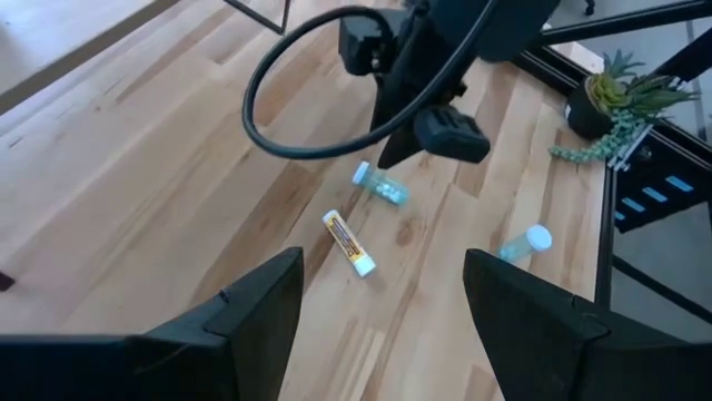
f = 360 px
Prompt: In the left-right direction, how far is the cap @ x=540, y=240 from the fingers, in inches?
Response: 7.2 inches to the right.

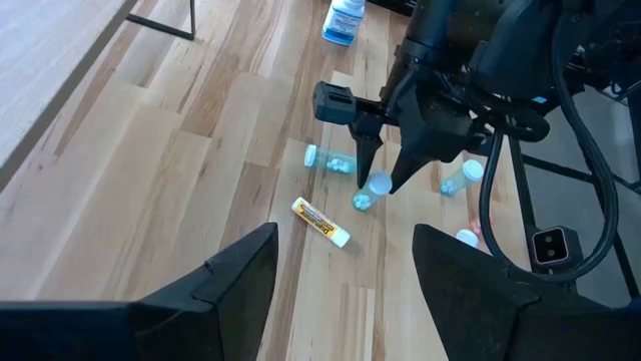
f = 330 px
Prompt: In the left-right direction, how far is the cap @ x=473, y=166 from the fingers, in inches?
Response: 7.0 inches to the right.

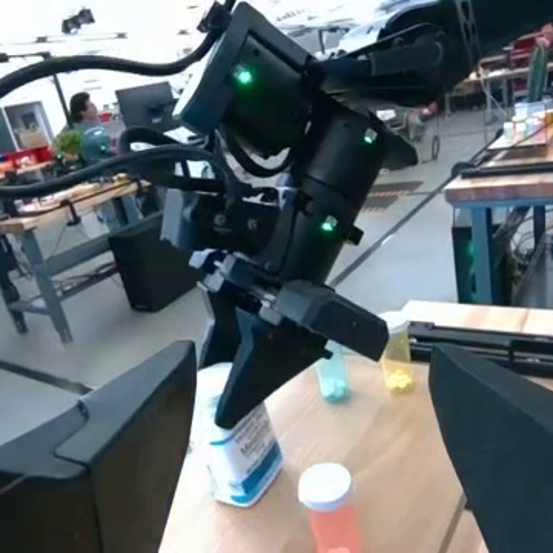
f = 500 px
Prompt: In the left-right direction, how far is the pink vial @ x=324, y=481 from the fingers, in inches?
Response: 0.5 inches to the right.

